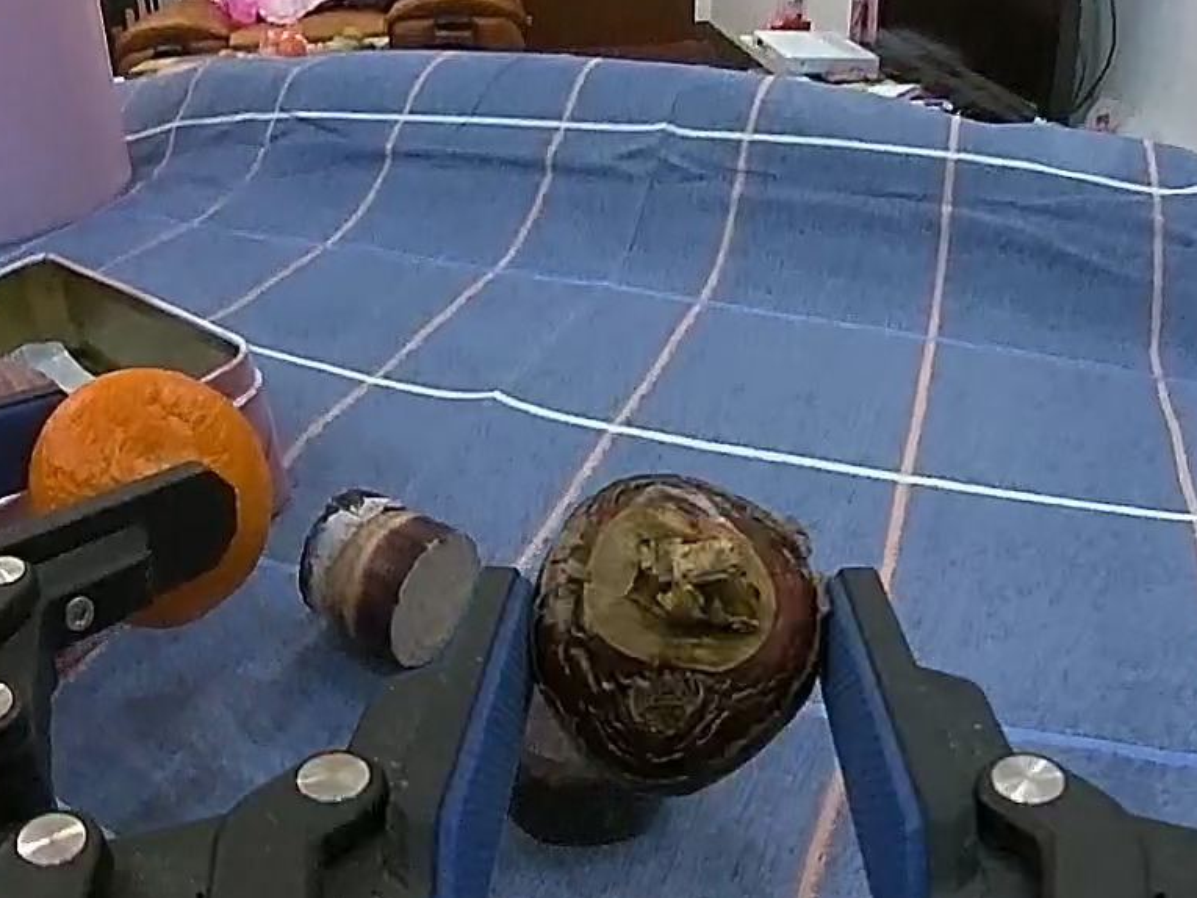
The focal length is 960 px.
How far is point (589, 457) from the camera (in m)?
0.281
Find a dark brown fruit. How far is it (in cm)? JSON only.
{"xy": [679, 634], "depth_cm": 10.8}
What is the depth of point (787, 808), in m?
0.174
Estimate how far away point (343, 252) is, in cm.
41.1
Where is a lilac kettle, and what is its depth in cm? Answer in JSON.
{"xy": [2, 55], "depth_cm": 40.5}
